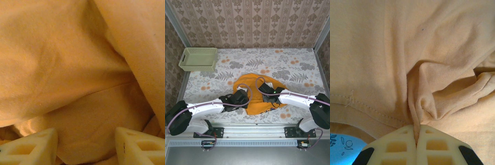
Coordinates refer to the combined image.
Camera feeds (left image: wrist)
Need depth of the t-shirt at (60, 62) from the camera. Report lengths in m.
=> From the lens, the t-shirt at (60, 62) is about 0.086 m away.
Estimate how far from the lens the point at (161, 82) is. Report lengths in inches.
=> Along the camera's viewing axis, the point at (161, 82) is 3.0 in out.
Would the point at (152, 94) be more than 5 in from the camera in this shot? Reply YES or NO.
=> NO
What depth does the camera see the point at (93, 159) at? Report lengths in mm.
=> Relative to the camera, the point at (93, 159) sits at a depth of 92 mm.
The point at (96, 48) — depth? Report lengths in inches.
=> The camera sees the point at (96, 48) at a depth of 3.5 in.
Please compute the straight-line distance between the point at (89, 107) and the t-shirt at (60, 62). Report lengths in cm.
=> The estimated distance from the t-shirt at (60, 62) to the point at (89, 107) is 3.8 cm.
